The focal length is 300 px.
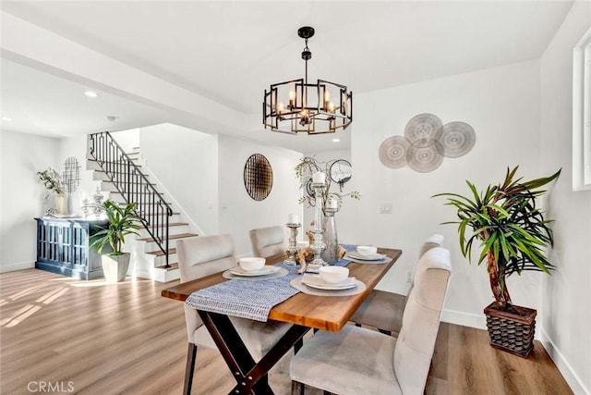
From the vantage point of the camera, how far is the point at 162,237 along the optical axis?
497 centimetres

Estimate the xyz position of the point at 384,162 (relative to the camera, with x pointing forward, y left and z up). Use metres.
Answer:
(3.35, -1.01, 0.40)

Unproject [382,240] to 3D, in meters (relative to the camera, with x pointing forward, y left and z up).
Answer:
(3.33, -0.98, -0.49)

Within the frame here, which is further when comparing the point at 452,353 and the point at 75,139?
the point at 75,139

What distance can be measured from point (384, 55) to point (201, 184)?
3762mm

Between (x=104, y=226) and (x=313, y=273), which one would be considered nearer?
(x=313, y=273)

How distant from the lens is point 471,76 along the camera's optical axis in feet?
9.55

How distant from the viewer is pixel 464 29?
7.29 ft

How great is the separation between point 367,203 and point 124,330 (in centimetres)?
277

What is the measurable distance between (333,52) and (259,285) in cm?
207

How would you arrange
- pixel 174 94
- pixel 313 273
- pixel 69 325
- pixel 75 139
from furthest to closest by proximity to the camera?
pixel 75 139, pixel 174 94, pixel 69 325, pixel 313 273

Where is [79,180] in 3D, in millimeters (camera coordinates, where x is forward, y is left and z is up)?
(5492, 3994, 308)

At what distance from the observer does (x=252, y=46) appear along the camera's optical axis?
8.16ft

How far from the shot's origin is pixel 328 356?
1.40 meters

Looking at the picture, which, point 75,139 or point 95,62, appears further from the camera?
point 75,139

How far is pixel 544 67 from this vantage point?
253cm

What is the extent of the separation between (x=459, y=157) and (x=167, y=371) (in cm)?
314

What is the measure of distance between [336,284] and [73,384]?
190cm

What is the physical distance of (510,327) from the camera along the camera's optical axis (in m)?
2.35

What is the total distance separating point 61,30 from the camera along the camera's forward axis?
2260 mm

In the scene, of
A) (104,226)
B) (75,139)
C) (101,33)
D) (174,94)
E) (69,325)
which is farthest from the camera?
(75,139)

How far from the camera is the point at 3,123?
466 cm

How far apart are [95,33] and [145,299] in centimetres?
283
